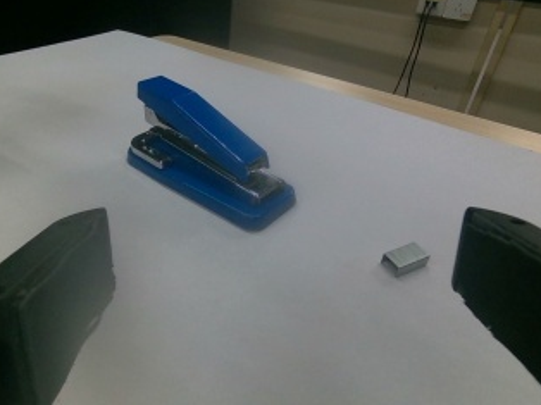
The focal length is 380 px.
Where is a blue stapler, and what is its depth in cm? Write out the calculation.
Position in the image: (195, 152)
Edge pixels: (184, 195), (229, 121)
Size in the image = sqrt((229 - 184)^2 + (195 - 121)^2) = 87 px
True size: about 5.8 cm
Depth = focal length * true size / size in the image = 380 * 5.8 / 87 = 25.3 cm
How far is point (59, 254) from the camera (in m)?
0.065
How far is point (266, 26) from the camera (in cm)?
156.6
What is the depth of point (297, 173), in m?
0.289
